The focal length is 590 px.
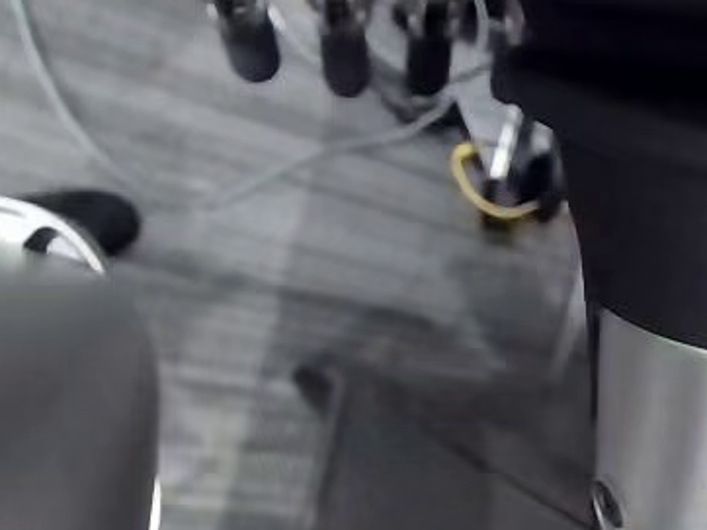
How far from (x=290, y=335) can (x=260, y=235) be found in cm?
11.2

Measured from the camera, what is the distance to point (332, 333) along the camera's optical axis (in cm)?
66.7

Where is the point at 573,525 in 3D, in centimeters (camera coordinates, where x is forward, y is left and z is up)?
(18.3, -6.8, -7.9)

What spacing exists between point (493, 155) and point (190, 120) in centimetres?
33.9

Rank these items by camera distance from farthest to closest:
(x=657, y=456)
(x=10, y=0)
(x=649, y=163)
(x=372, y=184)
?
(x=372, y=184)
(x=10, y=0)
(x=657, y=456)
(x=649, y=163)

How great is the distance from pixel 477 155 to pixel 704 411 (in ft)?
2.13

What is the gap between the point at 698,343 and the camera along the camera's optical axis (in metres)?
0.06

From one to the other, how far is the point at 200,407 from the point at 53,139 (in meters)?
0.29

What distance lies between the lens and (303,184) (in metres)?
0.65

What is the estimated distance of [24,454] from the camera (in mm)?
159

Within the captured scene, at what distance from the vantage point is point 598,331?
7.0 cm

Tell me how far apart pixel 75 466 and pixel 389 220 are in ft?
1.76

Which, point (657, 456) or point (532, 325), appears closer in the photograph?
point (657, 456)

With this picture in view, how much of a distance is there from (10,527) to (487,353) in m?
0.64

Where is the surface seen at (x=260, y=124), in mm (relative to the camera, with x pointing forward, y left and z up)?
(631, 99, 152)

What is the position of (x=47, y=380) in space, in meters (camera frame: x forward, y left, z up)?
(0.163, 0.079, -0.029)

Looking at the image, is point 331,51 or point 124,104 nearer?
point 331,51

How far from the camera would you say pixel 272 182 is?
0.64 meters

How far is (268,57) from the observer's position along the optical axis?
174 millimetres

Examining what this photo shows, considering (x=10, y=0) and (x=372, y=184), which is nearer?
(x=10, y=0)

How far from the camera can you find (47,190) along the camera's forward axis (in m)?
0.57

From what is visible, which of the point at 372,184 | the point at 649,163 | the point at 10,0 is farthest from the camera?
the point at 372,184

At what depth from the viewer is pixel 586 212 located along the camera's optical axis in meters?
0.06
